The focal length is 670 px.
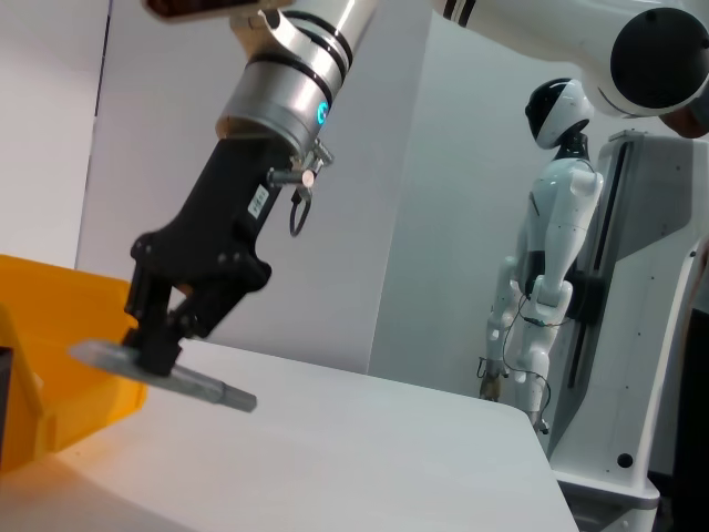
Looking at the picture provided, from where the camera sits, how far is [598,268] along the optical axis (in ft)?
6.65

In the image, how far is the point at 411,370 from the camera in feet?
9.20

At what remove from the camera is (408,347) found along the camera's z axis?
278.9 centimetres

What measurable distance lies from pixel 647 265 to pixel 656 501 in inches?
26.55

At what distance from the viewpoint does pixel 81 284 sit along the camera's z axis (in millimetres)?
537

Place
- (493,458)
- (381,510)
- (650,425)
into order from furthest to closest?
(650,425) → (493,458) → (381,510)

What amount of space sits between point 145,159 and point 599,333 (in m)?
1.52

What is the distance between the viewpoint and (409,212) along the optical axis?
107.15 inches

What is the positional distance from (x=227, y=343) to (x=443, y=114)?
2.01m

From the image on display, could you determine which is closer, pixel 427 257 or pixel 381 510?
pixel 381 510

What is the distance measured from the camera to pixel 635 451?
1.98 metres

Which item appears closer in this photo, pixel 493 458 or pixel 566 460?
pixel 493 458

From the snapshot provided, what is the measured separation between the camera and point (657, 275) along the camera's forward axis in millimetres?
1935

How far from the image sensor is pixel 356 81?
84.5 centimetres

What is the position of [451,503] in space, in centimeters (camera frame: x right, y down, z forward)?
(8.0, 18.0, 52.1)

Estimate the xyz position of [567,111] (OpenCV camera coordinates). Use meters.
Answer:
(0.655, -0.468, 2.020)

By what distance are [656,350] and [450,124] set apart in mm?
1195

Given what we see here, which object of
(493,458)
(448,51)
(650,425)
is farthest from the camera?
(448,51)

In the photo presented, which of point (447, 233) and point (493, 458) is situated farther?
point (447, 233)

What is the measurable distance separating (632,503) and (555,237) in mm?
788

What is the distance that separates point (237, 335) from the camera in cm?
88.0

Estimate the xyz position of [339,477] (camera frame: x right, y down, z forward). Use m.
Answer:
(-0.006, 0.164, 0.531)

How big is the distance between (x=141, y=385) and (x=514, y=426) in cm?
41.3
